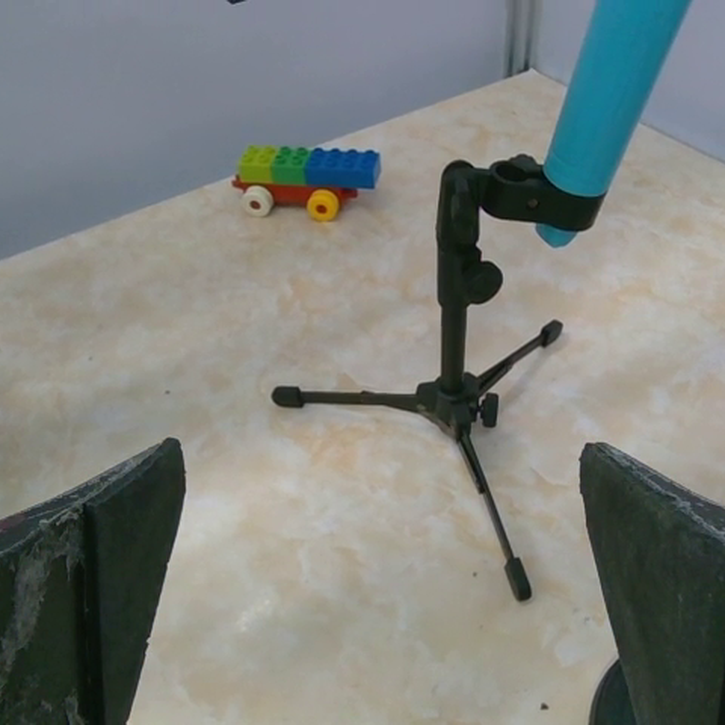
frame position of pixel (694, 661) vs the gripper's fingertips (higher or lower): lower
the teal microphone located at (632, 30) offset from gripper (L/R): right: 9.1 cm
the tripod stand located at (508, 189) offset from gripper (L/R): right: 5.3 cm
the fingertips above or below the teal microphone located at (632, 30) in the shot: below
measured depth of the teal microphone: 24.1 cm
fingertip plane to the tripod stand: 17.0 cm
